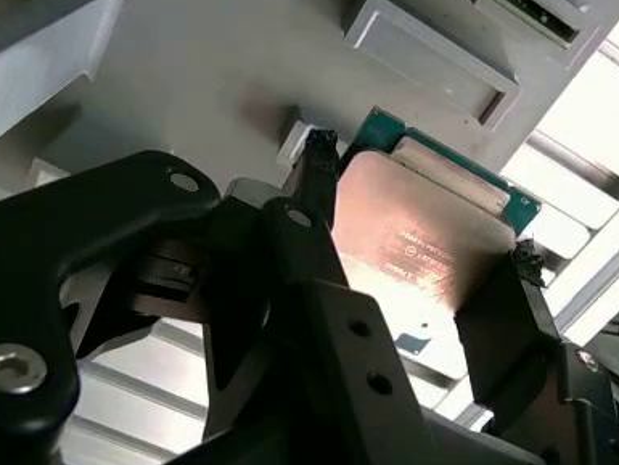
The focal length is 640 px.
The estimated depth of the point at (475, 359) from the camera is 13.9 centimeters.
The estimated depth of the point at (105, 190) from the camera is 9.9 centimeters.
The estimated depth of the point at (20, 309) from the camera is 7.3 centimeters.
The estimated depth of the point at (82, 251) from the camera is 8.6 centimeters.
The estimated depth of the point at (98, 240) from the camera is 8.9 centimeters.
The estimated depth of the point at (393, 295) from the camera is 15.0 centimeters.
